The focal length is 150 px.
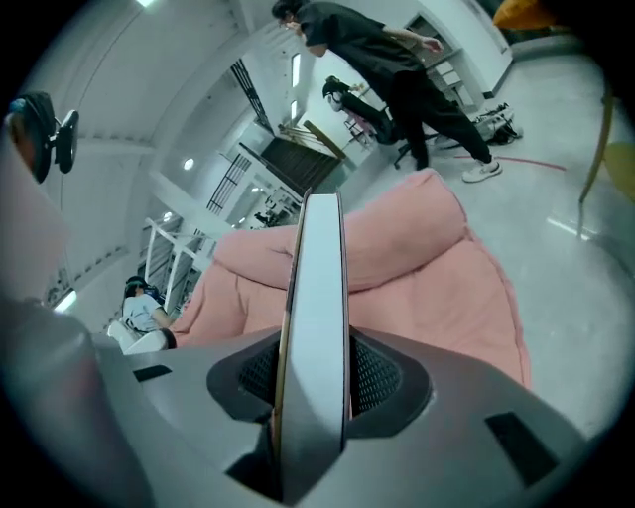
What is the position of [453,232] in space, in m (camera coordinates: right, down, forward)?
(0.251, -0.041, 0.226)

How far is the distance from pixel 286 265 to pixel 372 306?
0.262 m

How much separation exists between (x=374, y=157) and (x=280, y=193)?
2.437m

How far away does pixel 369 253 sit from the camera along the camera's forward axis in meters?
0.301

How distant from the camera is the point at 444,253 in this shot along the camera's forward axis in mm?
243

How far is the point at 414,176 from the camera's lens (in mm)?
240

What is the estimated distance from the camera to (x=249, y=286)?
45.7 cm

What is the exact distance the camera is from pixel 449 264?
0.757 feet

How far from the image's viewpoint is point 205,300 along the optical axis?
1.253 ft

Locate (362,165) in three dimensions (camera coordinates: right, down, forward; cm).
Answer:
(57.4, -119.0, 179.5)

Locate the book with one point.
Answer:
(317, 299)

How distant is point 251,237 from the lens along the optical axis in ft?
1.541

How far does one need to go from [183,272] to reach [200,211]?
0.944m

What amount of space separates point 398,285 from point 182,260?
7.485ft

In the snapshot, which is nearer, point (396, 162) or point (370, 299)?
point (370, 299)

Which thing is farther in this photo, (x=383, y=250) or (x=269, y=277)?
(x=269, y=277)

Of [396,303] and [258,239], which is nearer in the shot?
[396,303]

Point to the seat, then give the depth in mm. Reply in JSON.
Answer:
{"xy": [437, 278], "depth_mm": 243}

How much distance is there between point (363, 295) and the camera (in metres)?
0.375
